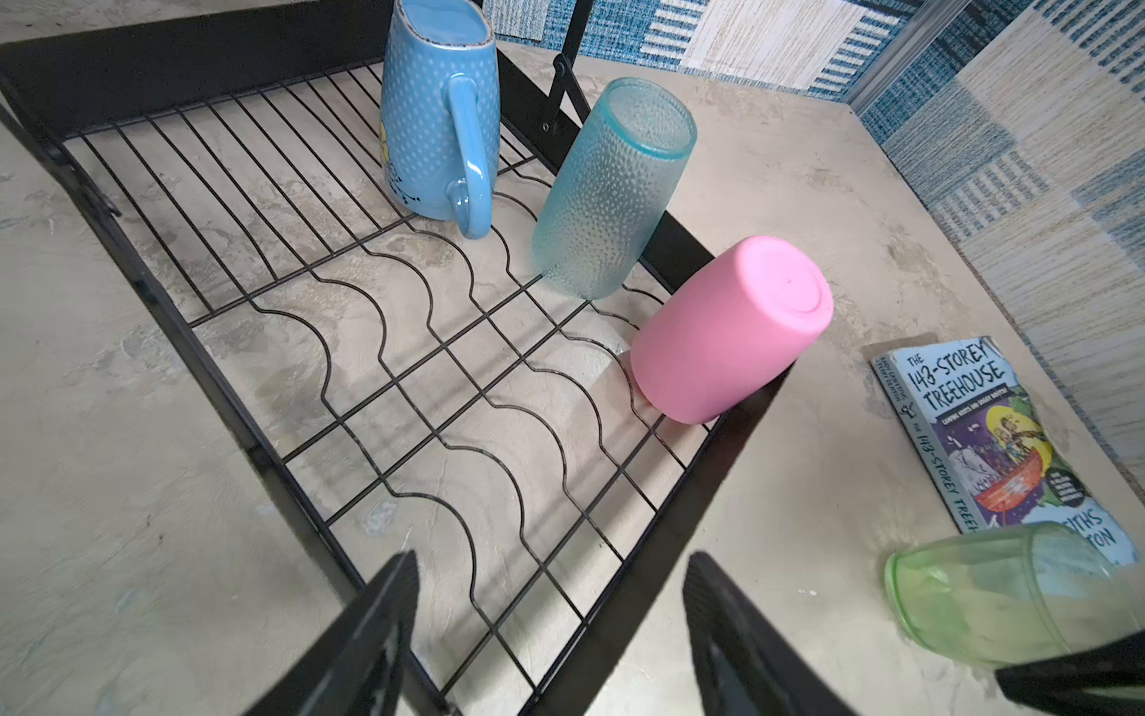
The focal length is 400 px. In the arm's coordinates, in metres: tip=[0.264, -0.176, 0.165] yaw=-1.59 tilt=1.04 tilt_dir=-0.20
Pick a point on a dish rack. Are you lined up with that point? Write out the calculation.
Dish rack: at (439, 416)
Going straight down, the gripper lands at: (476, 591)
Error right in the picture ≈ -0.032 m
Error up in the picture ≈ 0.084 m
Picture right, in the arm's axes = (cos(yaw), sin(yaw)) = (cos(-1.59), sin(-1.59)) = (-0.019, -1.000)
Picture up, in the arm's axes = (-sin(yaw), cos(yaw)) = (1.000, -0.019)
Move = error right · picture right + error up · picture up = -0.032 · (-0.019, -1.000) + 0.084 · (1.000, -0.019) = (0.085, 0.030) m
New position = tip + move = (0.264, -0.176) + (0.085, 0.030) = (0.349, -0.146) m
Distance to move = √(0.085² + 0.030²) = 0.090 m
Lined up (within 0.02 m)? 0.090 ≥ 0.02, so no
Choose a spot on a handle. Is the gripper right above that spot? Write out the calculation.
Handle: at (471, 192)
Going straight down, the gripper lands at: (476, 591)
Error right in the picture ≈ -0.032 m
Error up in the picture ≈ 0.191 m
Picture right, in the arm's axes = (cos(yaw), sin(yaw)) = (cos(-1.59), sin(-1.59)) = (-0.019, -1.000)
Picture up, in the arm's axes = (-sin(yaw), cos(yaw)) = (1.000, -0.019)
Move = error right · picture right + error up · picture up = -0.032 · (-0.019, -1.000) + 0.191 · (1.000, -0.019) = (0.192, 0.028) m
New position = tip + move = (0.264, -0.176) + (0.192, 0.028) = (0.456, -0.148) m
Distance to move = √(0.192² + 0.028²) = 0.194 m
Lined up (within 0.02 m)? 0.194 ≥ 0.02, so no
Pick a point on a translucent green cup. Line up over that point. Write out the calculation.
Translucent green cup: at (1011, 595)
Going straight down, the gripper lands at: (476, 591)
Error right in the picture ≈ 0.286 m
Error up in the picture ≈ -0.003 m
Picture right, in the arm's axes = (cos(yaw), sin(yaw)) = (cos(-1.59), sin(-1.59)) = (-0.019, -1.000)
Picture up, in the arm's axes = (-sin(yaw), cos(yaw)) = (1.000, -0.019)
Move = error right · picture right + error up · picture up = 0.286 · (-0.019, -1.000) + (-0.003) · (1.000, -0.019) = (-0.008, -0.286) m
New position = tip + move = (0.264, -0.176) + (-0.008, -0.286) = (0.256, -0.462) m
Distance to move = √((-0.008)² + (-0.286)²) = 0.286 m
Lined up already (within 0.02 m)? 0.286 ≥ 0.02, so no
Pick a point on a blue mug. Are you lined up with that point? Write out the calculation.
Blue mug: at (439, 132)
Going straight down, the gripper lands at: (476, 591)
Error right in the picture ≈ -0.055 m
Error up in the picture ≈ 0.220 m
Picture right, in the arm's axes = (cos(yaw), sin(yaw)) = (cos(-1.59), sin(-1.59)) = (-0.019, -1.000)
Picture up, in the arm's axes = (-sin(yaw), cos(yaw)) = (1.000, -0.019)
Move = error right · picture right + error up · picture up = -0.055 · (-0.019, -1.000) + 0.220 · (1.000, -0.019) = (0.221, 0.051) m
New position = tip + move = (0.264, -0.176) + (0.221, 0.051) = (0.485, -0.125) m
Distance to move = √(0.221² + 0.051²) = 0.227 m
Lined up (within 0.02 m)? 0.227 ≥ 0.02, so no
